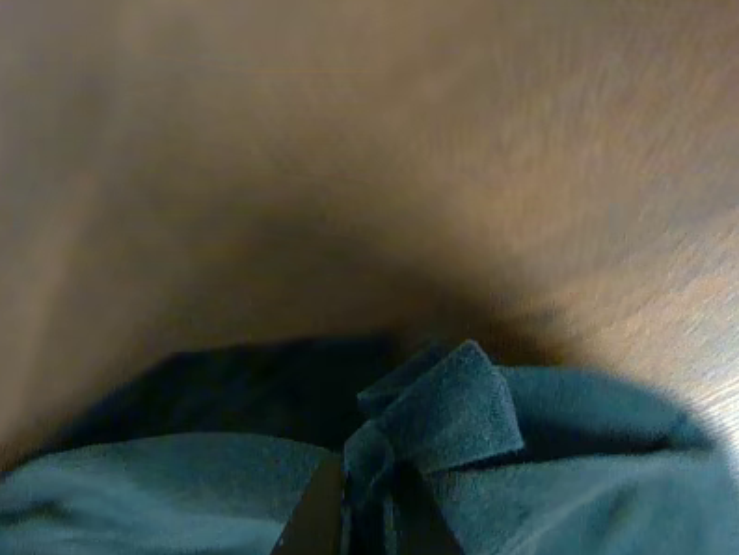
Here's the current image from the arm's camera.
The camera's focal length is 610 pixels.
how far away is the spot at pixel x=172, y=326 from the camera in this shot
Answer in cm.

Around 38 centimetres

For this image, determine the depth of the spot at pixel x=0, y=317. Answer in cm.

Around 41 centimetres

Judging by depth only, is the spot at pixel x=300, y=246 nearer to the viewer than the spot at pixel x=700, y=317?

No

